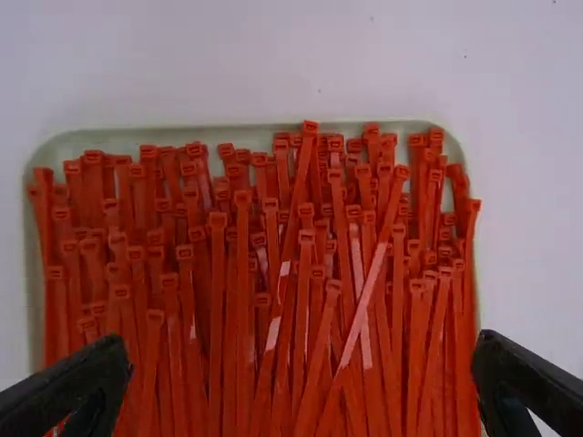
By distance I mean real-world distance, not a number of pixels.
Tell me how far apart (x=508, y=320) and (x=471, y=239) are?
0.068 m

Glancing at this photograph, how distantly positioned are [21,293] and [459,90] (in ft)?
0.982

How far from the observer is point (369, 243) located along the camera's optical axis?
0.205 metres

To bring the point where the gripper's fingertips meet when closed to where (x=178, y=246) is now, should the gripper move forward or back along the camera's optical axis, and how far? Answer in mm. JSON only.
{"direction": "forward", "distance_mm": 93}

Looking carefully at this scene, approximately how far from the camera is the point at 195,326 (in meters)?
0.193

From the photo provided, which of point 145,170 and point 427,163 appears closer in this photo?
point 145,170

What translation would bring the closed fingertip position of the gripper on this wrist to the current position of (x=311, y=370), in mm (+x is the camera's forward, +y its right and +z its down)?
(103, 6, 48)

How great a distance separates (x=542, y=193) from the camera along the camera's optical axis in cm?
24.9

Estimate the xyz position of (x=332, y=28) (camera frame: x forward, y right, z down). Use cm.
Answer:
(23.4, 2.2, -12.8)

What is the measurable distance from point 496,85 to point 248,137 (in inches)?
7.06

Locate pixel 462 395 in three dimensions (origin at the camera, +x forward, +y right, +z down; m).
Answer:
(0.218, 0.101, 0.107)

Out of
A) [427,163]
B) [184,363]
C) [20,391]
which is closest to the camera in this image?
[20,391]

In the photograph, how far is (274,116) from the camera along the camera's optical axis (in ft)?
0.738

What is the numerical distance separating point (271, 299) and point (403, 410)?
10.5cm

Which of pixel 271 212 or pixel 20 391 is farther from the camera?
pixel 271 212

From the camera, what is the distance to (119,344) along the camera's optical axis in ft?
0.302

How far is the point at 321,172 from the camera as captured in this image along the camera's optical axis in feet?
0.701

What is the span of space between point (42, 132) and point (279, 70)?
145mm

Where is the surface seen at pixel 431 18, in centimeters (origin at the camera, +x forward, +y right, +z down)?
(24.5, 9.2, -14.2)

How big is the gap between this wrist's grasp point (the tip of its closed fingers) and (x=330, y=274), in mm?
112

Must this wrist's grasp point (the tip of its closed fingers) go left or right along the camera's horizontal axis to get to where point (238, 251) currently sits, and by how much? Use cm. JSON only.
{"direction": "left", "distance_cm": 3.4}

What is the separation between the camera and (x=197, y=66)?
0.220m

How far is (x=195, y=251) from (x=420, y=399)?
159 millimetres

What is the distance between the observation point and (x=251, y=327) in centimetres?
19.6

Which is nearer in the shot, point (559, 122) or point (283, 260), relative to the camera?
point (283, 260)

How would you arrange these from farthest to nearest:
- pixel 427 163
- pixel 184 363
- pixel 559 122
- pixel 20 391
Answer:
pixel 559 122, pixel 427 163, pixel 184 363, pixel 20 391

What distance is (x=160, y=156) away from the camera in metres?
0.204
